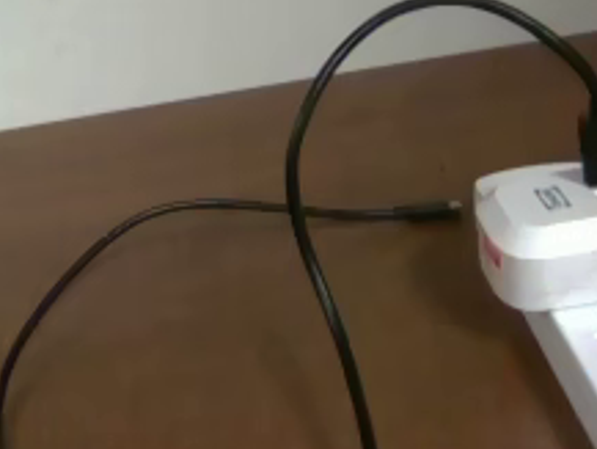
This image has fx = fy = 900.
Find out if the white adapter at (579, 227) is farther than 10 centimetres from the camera yes
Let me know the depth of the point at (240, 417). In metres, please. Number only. 0.353
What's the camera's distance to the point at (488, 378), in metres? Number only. 0.363
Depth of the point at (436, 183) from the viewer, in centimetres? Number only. 49.0
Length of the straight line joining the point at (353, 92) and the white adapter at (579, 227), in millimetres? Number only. 280
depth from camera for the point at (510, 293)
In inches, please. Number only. 14.0
